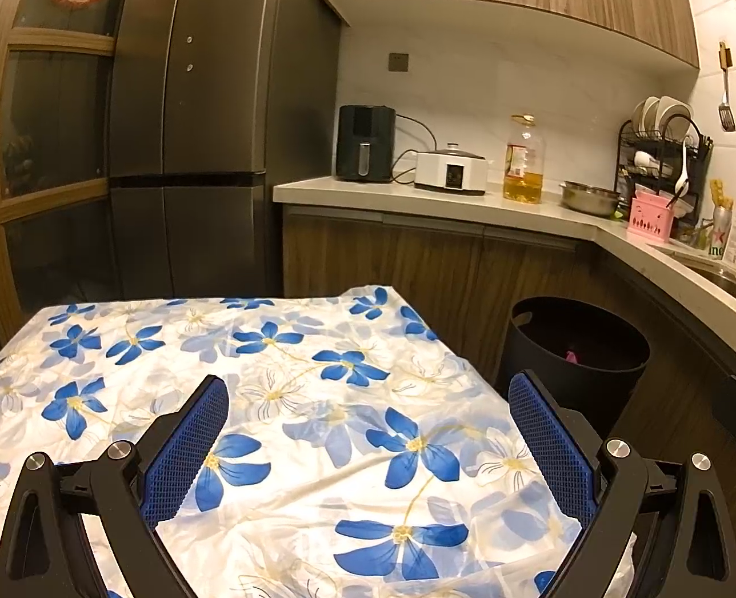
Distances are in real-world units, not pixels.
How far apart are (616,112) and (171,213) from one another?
186.0 cm

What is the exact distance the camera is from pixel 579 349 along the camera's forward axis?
522 mm

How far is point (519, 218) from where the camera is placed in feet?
2.91

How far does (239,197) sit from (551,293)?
96.5cm

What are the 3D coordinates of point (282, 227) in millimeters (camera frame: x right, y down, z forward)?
(-279, -231, 1099)

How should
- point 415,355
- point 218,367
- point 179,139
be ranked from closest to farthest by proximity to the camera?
point 218,367, point 415,355, point 179,139

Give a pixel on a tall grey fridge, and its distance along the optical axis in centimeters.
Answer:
[190,134], 86.7 centimeters

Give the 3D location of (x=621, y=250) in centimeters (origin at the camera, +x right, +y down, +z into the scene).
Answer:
(60.8, -10.9, 66.8)

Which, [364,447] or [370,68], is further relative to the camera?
[370,68]

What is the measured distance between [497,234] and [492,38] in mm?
972

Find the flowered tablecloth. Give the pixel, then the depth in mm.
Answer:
(288, 403), 364 mm

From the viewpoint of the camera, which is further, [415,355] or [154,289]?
[154,289]

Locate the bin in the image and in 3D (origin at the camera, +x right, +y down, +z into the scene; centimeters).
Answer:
(579, 351), at (36.6, 9.5, 52.2)

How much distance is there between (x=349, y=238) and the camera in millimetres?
1036

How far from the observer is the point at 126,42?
30.57 inches

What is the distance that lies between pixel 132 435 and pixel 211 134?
87.5 centimetres

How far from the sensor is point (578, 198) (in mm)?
1125

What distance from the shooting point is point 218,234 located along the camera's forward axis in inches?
38.42

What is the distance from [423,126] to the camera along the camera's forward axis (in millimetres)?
1345

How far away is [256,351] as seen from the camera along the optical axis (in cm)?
45.3
